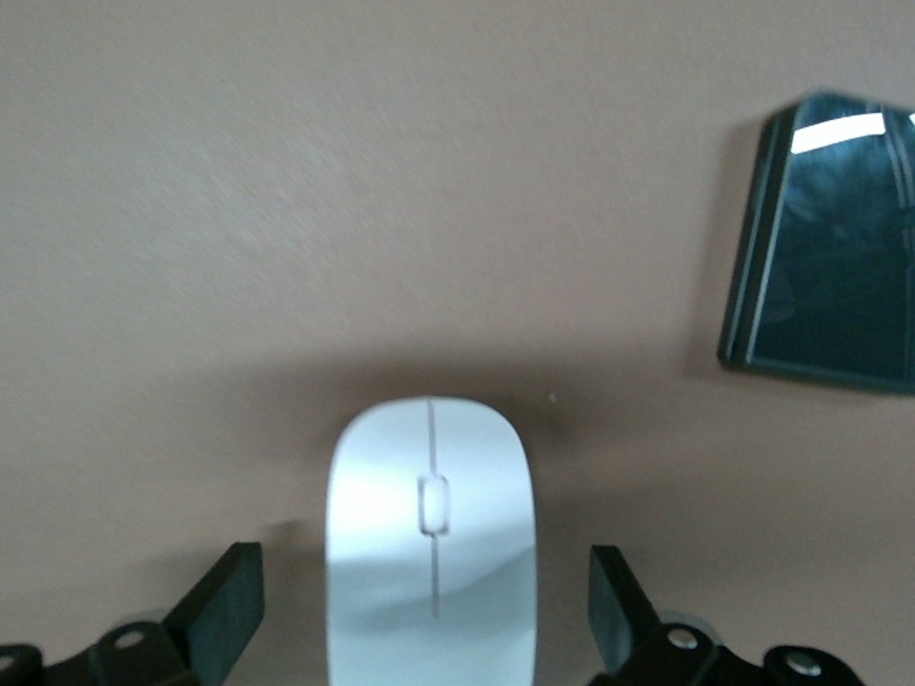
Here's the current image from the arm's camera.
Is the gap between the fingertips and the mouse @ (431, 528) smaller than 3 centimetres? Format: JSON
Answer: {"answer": true}
